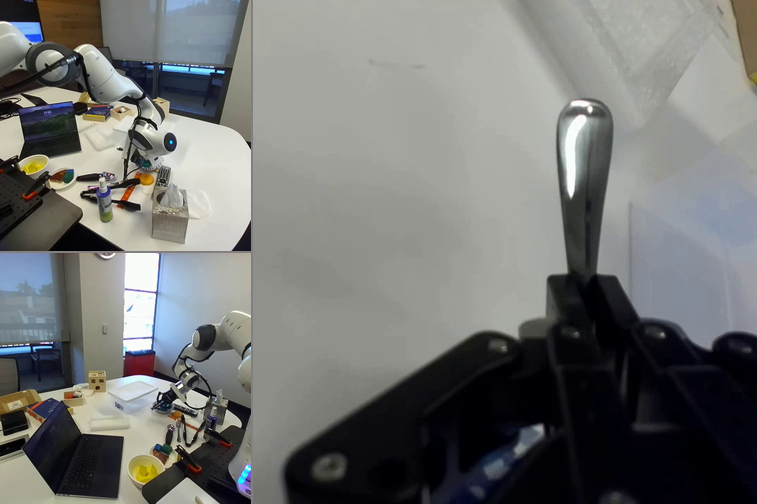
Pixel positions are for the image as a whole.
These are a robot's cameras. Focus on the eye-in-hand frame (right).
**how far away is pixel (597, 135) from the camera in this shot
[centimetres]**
17.4 centimetres.

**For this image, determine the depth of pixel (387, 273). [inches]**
7.9 inches.

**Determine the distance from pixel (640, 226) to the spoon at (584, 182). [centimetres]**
17.9 centimetres.

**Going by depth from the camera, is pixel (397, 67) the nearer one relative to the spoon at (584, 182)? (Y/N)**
N.

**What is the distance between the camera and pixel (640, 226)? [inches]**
13.5 inches.

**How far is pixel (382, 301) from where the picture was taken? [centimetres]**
19.6 centimetres.

